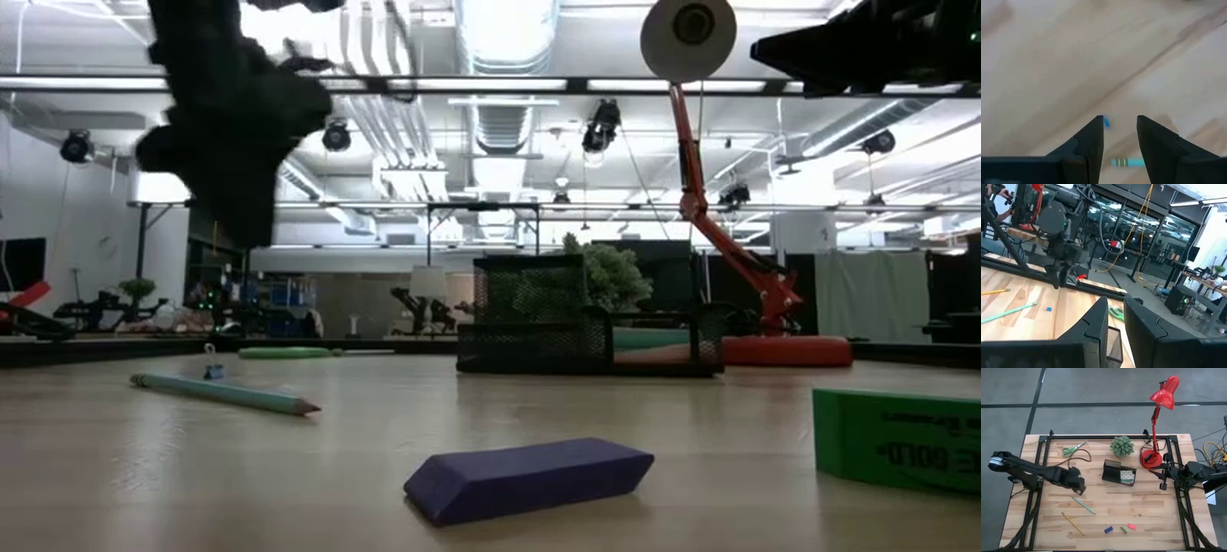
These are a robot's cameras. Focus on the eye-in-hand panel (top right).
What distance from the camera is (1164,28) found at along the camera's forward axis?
210 millimetres

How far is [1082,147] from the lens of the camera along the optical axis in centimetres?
6.4

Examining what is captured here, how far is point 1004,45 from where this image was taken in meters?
0.201

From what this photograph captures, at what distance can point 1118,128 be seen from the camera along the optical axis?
0.211 metres

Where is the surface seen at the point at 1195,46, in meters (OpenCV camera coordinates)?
(0.118, -0.059, 0.213)

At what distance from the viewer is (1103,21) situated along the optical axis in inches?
8.11

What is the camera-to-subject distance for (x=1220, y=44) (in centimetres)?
21.4

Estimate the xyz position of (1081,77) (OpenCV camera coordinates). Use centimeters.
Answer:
(-2.8, -1.8, 20.7)

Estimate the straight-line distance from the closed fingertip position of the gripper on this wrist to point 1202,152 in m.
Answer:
0.055

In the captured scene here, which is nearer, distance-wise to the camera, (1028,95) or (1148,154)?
(1148,154)

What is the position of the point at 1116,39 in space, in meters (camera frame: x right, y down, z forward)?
(0.016, -0.066, 0.208)

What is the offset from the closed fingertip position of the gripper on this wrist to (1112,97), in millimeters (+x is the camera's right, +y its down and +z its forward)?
(0, -12, 100)

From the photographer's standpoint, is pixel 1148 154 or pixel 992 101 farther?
pixel 992 101

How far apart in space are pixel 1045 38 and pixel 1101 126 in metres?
0.159

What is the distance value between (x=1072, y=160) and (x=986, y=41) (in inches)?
8.70

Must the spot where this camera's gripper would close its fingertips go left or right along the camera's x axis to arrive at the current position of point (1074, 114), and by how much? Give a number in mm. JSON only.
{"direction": "left", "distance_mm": 48}

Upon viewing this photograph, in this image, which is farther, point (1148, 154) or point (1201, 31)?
point (1201, 31)

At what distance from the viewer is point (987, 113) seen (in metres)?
0.202

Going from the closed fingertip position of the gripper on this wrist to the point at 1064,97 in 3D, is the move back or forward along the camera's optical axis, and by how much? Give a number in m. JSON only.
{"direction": "forward", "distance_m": 0.097}

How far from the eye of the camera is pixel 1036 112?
205 millimetres

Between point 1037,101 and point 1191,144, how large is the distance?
18.2 centimetres

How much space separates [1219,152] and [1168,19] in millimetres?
190

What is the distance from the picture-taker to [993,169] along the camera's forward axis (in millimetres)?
35

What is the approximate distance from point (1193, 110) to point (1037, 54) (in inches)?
8.29

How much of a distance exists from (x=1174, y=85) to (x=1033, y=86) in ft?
0.587
